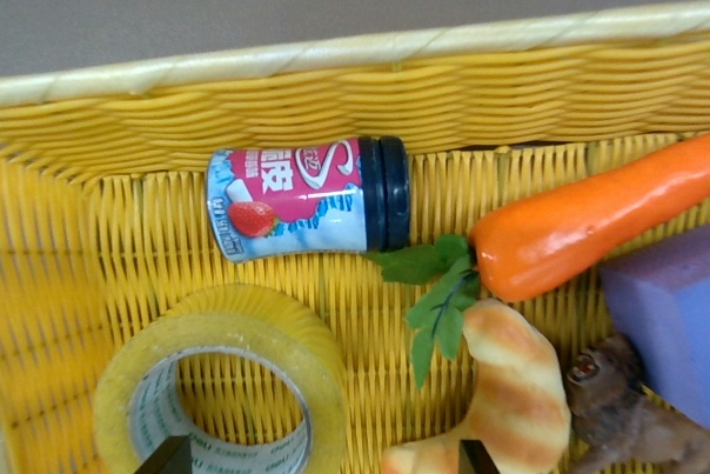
**Question:** Which side of the frame, right or left, would you cut away to lose the tape while keeping the carrot? Return JSON.
**Answer:** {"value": "left"}

**Question:** Could the gripper sweep through the whole left half of the photo and hit the croissant toy? Return JSON.
**Answer:** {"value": "no"}

**Question:** If the purple block at (680, 318) slides left in the image, does the sideways gap between it and the tape get smaller? Return JSON.
**Answer:** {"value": "yes"}

**Question:** If the croissant toy were moved halfway toward the strawberry-label bottle at (303, 194), would it then be right of the strawberry-label bottle at (303, 194) in the camera's view? Return JSON.
**Answer:** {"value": "yes"}

**Question:** If the wrist camera rolled 180 degrees about its lens axis, on which side of the strawberry-label bottle at (303, 194) would the purple block at (680, 318) appear, right or left? Return JSON.
**Answer:** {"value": "left"}

